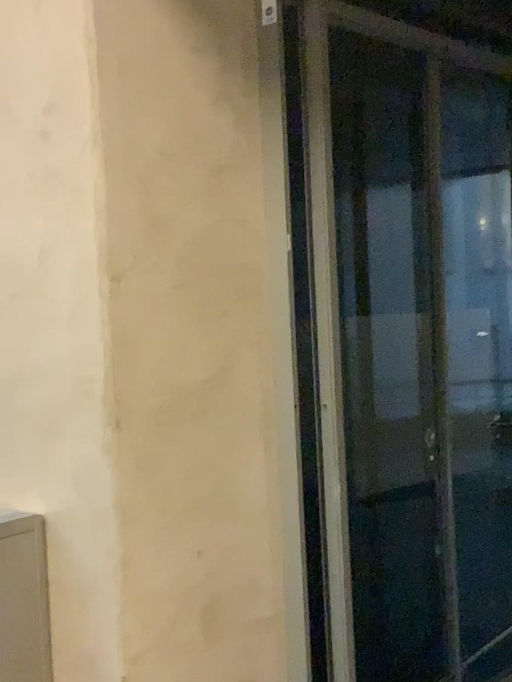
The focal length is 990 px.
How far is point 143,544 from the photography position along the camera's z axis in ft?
8.96

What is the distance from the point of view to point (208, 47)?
9.50ft

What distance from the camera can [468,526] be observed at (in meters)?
3.85

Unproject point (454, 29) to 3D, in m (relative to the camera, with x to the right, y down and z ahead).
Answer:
(0.72, -1.13, 3.66)

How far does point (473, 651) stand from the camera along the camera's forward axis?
3.85 m

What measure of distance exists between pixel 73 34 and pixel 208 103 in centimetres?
45

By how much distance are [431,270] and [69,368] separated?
1.43 m

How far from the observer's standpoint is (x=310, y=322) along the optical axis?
3.08m

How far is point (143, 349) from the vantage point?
274 centimetres

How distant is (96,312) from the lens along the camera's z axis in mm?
2613

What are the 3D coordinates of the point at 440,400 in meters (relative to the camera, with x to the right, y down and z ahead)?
(0.67, 0.22, 3.58)

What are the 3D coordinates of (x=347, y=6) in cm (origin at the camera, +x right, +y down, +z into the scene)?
(29, -106, 318)

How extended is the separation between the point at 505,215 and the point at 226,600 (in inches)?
80.1

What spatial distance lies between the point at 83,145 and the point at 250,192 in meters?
0.58

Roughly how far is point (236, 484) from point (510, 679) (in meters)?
1.76

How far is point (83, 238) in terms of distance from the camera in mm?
2628

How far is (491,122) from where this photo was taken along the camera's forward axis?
4008 mm
